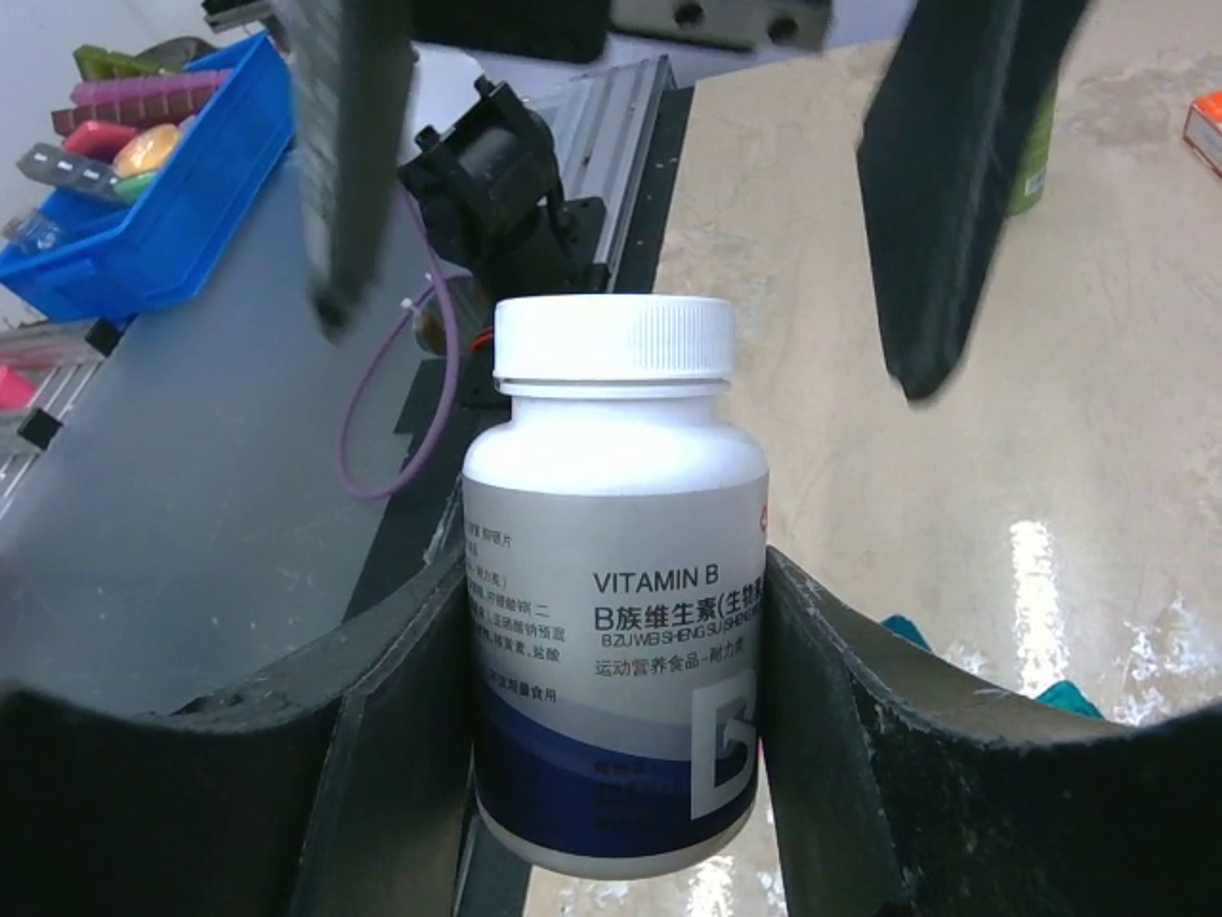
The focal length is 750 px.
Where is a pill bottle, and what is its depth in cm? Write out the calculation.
Position in the image: (617, 505)
Edges: (615, 297), (615, 877)
Span in the image = 877 - 297 = 580 px
Actual span ~ 8.5 cm
Distance = focal length * actual span / span in the image = 750 * 8.5 / 580 = 11.0 cm
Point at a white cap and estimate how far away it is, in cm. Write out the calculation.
Position in the image: (617, 335)
Edges: (495, 338), (734, 338)
Span in the image = 734 - 495 = 239 px
Actual span ~ 3.5 cm
Distance = focal length * actual span / span in the image = 750 * 3.5 / 239 = 11.0 cm
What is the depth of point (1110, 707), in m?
0.296
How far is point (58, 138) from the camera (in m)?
0.897
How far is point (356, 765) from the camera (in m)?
0.072
